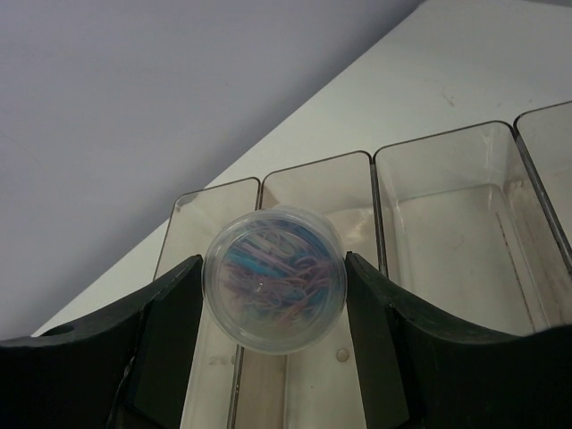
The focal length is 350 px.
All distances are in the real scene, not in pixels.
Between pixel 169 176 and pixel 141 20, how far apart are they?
0.478ft

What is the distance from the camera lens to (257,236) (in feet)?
0.44

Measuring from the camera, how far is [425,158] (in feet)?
0.74

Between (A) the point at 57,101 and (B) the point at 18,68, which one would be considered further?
(A) the point at 57,101

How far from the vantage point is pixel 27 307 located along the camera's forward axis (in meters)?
0.38

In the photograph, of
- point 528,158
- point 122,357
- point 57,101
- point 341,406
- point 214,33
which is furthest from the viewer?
point 214,33

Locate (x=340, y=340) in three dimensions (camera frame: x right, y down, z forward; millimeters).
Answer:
(34, 79, 227)

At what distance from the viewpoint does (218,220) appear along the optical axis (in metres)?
0.30

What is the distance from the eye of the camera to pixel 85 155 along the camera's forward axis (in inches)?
12.47

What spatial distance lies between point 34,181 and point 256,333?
0.926 feet

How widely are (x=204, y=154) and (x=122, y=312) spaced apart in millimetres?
304

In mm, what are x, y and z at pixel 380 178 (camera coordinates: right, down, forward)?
(58, -24, 220)

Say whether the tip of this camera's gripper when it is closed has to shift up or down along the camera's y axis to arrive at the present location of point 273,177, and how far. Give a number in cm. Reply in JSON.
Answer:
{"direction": "up", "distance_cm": 4.7}

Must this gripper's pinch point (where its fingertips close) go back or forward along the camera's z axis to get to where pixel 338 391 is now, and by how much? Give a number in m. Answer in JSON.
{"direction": "forward", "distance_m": 0.062}

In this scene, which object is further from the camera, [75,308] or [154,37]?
[75,308]

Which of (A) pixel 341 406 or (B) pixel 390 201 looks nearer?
(A) pixel 341 406

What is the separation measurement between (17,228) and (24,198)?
0.108 feet

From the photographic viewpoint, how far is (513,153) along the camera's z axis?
0.639 ft

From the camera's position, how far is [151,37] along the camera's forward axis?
289 millimetres

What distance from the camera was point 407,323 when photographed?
0.255ft

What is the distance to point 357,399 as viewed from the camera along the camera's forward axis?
0.673 feet

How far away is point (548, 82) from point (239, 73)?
0.852 feet

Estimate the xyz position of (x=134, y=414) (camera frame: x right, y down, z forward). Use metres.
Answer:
(-0.035, 0.045, 0.080)

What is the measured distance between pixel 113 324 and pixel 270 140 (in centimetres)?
30.7

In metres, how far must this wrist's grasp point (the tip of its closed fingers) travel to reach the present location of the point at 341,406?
0.12

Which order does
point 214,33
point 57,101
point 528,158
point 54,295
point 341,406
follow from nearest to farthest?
point 528,158
point 341,406
point 57,101
point 214,33
point 54,295

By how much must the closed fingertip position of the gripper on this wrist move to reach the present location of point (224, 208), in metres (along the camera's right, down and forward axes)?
(-0.047, -0.026, 0.144)
